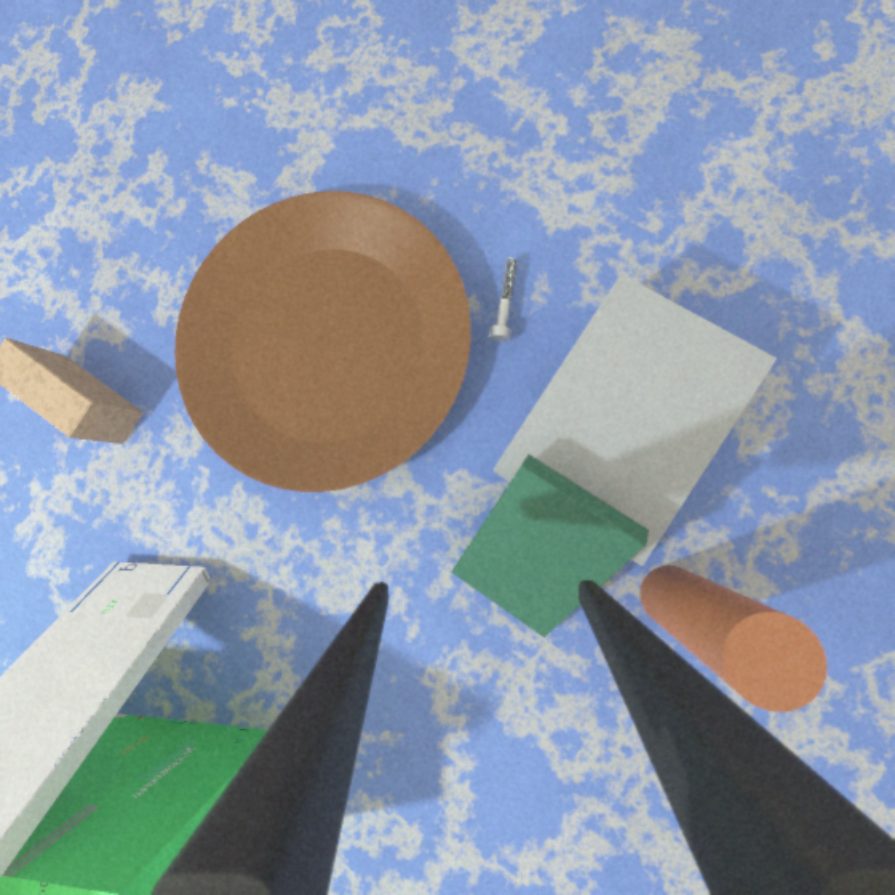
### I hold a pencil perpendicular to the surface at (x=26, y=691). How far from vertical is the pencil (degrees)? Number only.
52

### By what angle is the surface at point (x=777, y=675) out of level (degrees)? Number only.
0

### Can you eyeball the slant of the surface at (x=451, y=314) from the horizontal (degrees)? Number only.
24

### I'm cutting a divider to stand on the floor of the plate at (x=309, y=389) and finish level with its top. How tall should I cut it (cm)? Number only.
1.1

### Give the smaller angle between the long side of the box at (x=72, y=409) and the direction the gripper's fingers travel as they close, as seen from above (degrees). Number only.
34

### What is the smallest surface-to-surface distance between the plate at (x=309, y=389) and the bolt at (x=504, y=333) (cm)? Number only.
1.2

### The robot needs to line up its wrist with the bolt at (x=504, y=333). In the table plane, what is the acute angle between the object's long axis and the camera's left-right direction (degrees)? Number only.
80

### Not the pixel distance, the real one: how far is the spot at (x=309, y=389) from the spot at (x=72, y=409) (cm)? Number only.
11.8

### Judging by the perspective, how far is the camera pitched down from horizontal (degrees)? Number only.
81

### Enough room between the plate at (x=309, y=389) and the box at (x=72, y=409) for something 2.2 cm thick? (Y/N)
Y

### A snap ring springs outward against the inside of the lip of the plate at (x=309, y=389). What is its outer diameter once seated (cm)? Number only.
16.2

